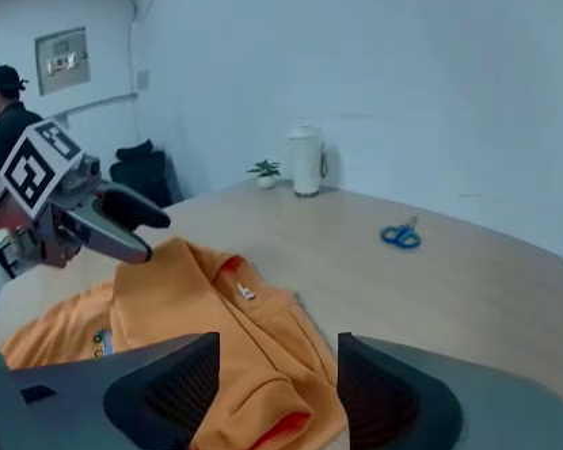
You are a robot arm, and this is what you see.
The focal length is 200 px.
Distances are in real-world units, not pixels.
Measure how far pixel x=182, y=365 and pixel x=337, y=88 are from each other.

~619 mm

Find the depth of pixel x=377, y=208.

~472 mm

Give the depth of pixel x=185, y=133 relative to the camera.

~1232 mm

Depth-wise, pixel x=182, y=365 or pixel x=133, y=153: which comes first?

pixel x=182, y=365

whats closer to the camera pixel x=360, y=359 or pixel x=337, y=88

pixel x=360, y=359

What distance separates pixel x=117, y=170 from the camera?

~1417 mm

